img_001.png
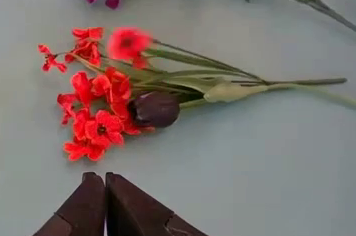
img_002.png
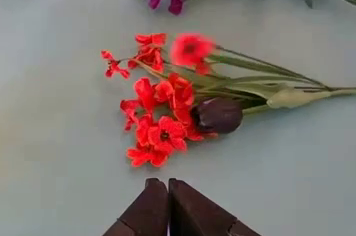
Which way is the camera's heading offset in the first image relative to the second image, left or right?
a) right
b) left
a)
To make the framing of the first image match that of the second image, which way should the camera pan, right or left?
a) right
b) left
b)
